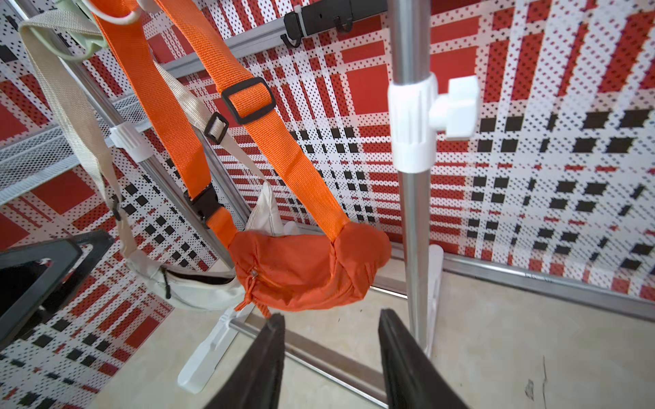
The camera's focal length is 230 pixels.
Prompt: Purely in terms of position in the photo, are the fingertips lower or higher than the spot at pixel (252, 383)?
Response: The fingertips are higher in the photo.

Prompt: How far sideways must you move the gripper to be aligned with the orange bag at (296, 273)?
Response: Should be 0.055m to the left.

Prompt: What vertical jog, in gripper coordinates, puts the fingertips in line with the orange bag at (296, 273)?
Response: Move the gripper 0.176m down.

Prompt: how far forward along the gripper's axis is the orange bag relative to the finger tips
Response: 0.221m forward.

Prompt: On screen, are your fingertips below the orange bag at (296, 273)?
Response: Yes.

